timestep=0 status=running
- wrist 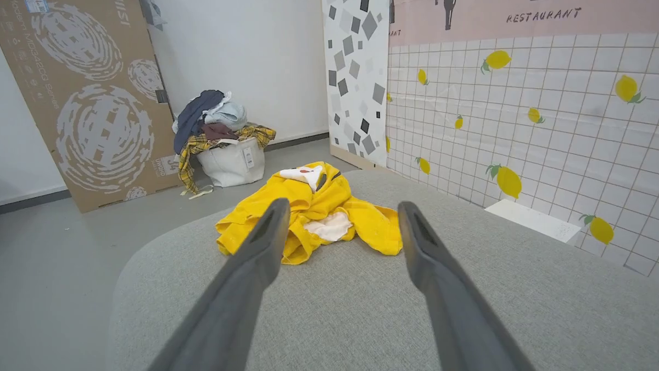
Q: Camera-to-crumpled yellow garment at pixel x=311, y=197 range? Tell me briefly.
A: Somewhere near 0.379 metres.
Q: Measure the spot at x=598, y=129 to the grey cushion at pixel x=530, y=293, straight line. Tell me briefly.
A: ~0.613 metres
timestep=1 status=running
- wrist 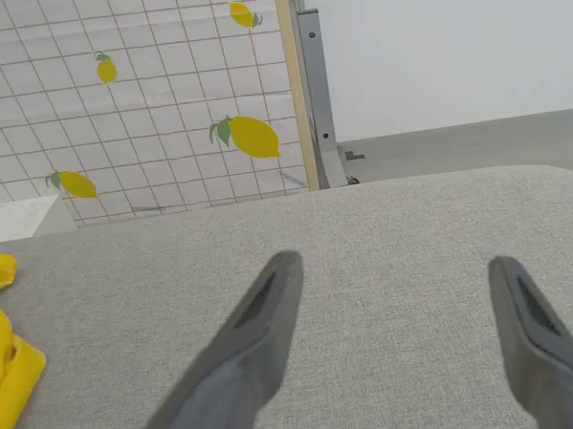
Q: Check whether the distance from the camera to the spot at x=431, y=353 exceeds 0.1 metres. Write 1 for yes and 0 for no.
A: 1
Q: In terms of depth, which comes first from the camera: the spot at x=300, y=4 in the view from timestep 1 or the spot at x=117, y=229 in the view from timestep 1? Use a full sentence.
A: It looks like the spot at x=117, y=229 in the view from timestep 1 is nearer.
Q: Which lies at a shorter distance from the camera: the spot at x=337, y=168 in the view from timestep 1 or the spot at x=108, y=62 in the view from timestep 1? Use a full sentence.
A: That would be the spot at x=108, y=62 in the view from timestep 1.
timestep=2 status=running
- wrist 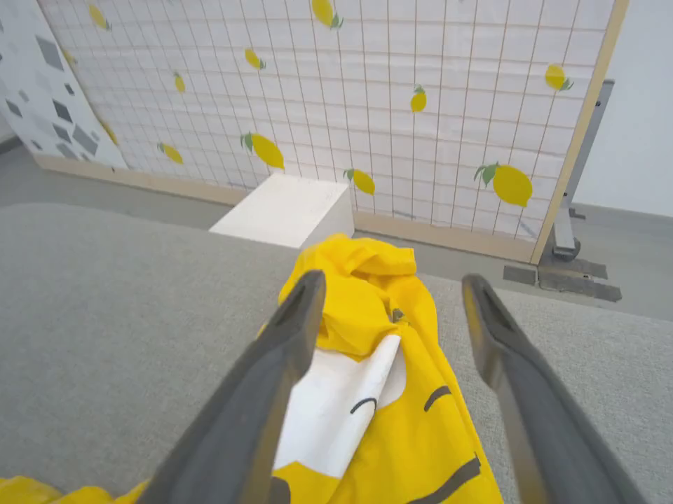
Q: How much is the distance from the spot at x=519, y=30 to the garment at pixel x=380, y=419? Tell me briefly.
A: 0.590 metres
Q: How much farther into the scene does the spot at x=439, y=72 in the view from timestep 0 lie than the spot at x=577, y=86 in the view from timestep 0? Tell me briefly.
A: That's about 0.308 metres.
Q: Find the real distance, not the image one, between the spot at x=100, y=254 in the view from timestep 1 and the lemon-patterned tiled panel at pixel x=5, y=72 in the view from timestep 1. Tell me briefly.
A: Close to 0.574 metres.
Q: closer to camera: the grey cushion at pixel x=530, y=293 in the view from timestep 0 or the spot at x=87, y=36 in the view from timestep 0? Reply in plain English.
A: Should be the grey cushion at pixel x=530, y=293 in the view from timestep 0.
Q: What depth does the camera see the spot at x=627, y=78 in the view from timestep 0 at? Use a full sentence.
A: The camera is 0.536 metres from the spot at x=627, y=78 in the view from timestep 0.
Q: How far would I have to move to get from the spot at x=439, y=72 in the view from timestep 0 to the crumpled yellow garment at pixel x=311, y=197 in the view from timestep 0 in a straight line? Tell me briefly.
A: That's roughly 0.795 metres.
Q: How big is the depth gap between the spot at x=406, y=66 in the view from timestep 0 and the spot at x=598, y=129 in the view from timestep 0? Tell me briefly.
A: Estimated 0.432 metres.
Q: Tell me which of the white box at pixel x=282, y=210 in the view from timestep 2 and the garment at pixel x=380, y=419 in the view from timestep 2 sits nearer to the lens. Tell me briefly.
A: The garment is in front.
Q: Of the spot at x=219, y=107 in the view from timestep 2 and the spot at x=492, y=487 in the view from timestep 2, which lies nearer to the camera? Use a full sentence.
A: I'd say the spot at x=492, y=487 in the view from timestep 2.
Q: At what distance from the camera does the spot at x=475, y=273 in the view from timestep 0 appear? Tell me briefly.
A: It's 0.281 metres away.
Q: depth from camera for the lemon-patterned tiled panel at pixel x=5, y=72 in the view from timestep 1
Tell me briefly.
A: Around 0.814 metres.
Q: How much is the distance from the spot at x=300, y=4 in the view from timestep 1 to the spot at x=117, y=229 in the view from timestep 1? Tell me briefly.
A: The distance is about 0.660 metres.
